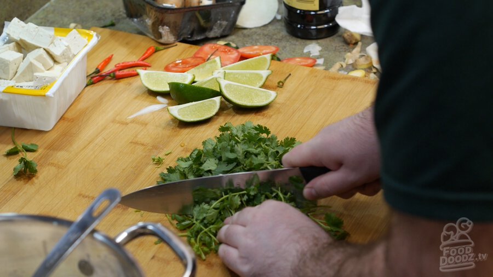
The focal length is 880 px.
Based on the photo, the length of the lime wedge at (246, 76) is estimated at 2.3 inches.
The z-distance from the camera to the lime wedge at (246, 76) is 38.0 inches.
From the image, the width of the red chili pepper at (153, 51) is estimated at 0.3 inches.
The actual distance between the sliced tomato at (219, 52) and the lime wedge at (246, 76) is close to 3.2 inches.
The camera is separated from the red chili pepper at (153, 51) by 40.8 inches.
